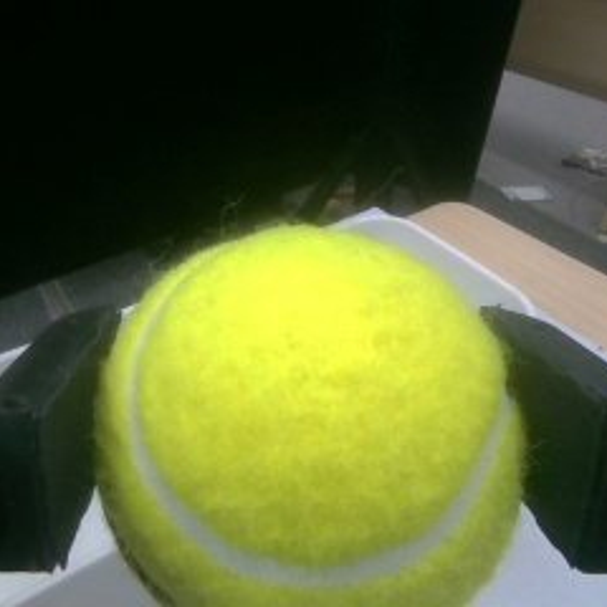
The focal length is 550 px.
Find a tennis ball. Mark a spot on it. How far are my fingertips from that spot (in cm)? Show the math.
Where the fingertips would meet: at (290, 335), depth ≈ 11.2 cm
Tennis ball: at (309, 436), depth ≈ 6.4 cm
Forward = object depth - fingertip depth = 6.4 - 11.2 = -4.8 cm
Right of the fingertips ≈ -0.2 cm
Down from the fingertips ≈ 0.9 cm
Distance = √(forward² + right² + down²) = √((-4.8)² + (-0.2)² + 0.9²) = 4.9 cm
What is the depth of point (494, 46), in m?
1.135
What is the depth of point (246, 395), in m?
0.065
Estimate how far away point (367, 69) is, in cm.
136.0
